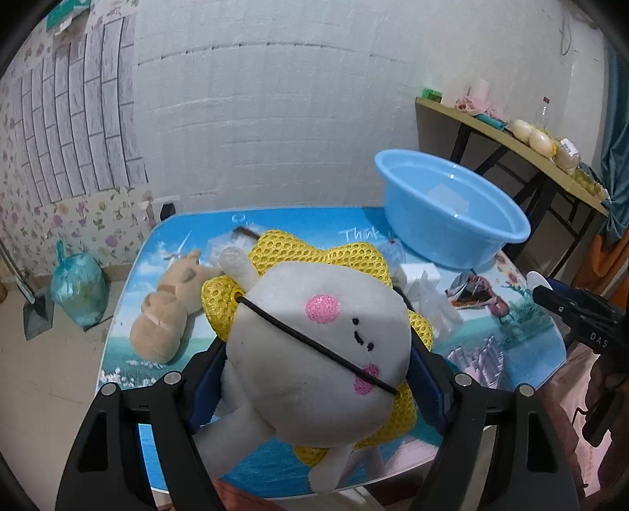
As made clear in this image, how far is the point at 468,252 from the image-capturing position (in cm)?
25.7

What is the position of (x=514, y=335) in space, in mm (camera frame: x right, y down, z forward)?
(251, 98, 217)

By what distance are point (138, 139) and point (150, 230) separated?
35.4 cm

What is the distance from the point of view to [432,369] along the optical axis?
74mm

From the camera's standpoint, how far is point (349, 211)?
14.92 inches

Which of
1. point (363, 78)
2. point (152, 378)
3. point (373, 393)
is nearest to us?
point (373, 393)

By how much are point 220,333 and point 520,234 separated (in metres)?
0.315

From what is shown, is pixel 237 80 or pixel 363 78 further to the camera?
pixel 363 78

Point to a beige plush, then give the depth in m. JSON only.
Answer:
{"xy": [163, 312], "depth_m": 0.164}

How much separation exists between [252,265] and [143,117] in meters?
0.747

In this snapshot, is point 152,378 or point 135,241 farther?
point 135,241

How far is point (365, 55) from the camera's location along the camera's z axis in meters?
0.534

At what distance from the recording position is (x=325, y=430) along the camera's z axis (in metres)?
0.068

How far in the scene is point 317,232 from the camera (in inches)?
12.96

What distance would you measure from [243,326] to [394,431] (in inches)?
3.32

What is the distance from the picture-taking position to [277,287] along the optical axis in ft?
0.290

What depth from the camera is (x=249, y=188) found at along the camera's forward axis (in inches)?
30.26

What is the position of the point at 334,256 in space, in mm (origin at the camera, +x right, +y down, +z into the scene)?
(10, 1, 118)
